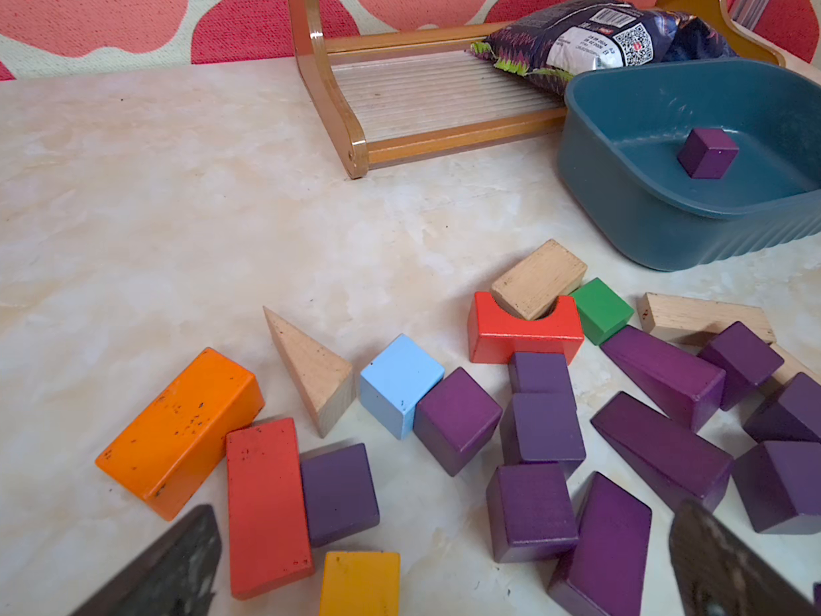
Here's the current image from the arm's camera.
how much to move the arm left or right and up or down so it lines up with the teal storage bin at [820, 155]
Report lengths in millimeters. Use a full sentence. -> The planar move that aligns the end effector with the teal storage bin is 310 mm to the right and 2 mm up.
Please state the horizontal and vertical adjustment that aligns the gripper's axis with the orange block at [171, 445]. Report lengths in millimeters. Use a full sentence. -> To line the gripper up with the orange block at [171, 445] in its own frame, it should move 109 mm to the left and 53 mm down.
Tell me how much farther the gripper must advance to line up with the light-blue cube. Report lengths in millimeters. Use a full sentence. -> Measured along the approach axis, the fingertips are short of the light-blue cube by 105 mm.
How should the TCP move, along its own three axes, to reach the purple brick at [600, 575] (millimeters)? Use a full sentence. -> For the jaws to reach the purple brick at [600, 575], they need to travel 63 mm to the right, 90 mm down and 42 mm forward.
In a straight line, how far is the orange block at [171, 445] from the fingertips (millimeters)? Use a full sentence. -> The orange block at [171, 445] lies roughly 139 mm from the fingertips.
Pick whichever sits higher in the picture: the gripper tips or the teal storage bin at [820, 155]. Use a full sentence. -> The teal storage bin at [820, 155] is higher in the picture.
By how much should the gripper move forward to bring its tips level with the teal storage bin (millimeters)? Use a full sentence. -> Projected onto the approach axis, the distance from the fingertips to the teal storage bin comes to 299 mm.
